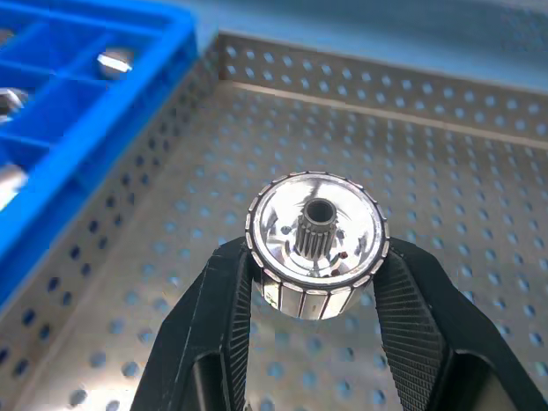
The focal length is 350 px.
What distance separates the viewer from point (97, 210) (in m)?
0.184

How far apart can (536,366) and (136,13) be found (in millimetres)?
333

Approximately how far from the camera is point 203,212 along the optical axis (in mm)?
219

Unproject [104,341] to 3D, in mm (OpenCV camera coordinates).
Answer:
(-82, 66, 164)

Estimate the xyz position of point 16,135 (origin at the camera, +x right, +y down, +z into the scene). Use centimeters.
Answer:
(-15.2, -4.1, 20.0)

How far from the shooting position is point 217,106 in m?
0.283

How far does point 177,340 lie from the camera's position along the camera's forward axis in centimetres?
6.0

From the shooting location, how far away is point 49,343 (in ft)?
0.534

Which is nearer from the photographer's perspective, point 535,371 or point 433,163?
point 535,371

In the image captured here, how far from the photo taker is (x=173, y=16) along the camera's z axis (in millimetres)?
252

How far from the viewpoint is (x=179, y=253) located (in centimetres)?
19.9

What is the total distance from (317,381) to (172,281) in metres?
0.090

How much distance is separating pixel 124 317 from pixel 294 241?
0.405ft

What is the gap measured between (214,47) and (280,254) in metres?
0.237

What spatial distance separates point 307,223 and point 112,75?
0.240m

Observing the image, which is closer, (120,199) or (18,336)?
(18,336)

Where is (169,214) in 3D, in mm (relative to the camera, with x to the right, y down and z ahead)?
(-65, 5, 215)

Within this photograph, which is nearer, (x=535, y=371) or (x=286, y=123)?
(x=535, y=371)

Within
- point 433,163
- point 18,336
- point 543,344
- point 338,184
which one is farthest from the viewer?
point 433,163

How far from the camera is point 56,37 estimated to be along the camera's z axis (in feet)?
0.892

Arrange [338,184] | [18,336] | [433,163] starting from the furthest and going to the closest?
[433,163]
[18,336]
[338,184]

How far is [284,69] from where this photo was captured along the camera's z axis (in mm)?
287

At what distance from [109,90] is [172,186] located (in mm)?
68
